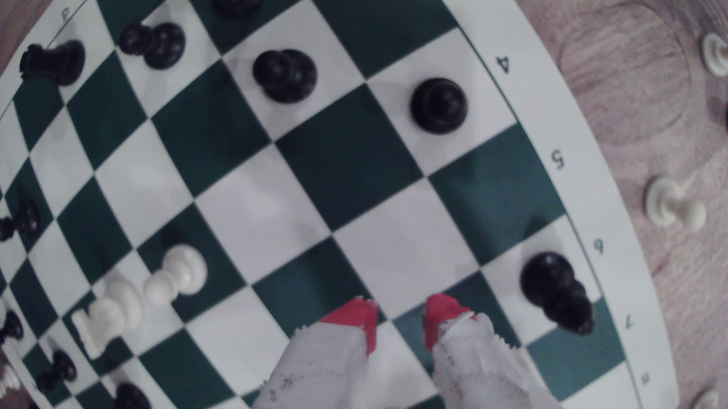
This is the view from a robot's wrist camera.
Q: Report the depth value at the spot at pixel (428, 117). (in cm) A rough figure will do. Answer in JSON.
A: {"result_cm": 14}
Q: Looking at this photo, is the spot at pixel (86, 138) or the spot at pixel (34, 55) farther from where the picture was taken? Answer in JSON.
A: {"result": "spot at pixel (86, 138)"}
Q: What's the distance from my viewpoint to the spot at pixel (451, 127) (cm)? A rough figure will do. Answer in JSON.
A: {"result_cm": 14}
Q: camera to the spot at pixel (430, 175) distance pls
(in cm) A rough figure will do. Answer in JSON.
A: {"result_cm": 15}
Q: Estimate the distance between the camera and the spot at pixel (570, 245). (in cm) A rough figure will do. Answer in JSON.
A: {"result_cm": 15}
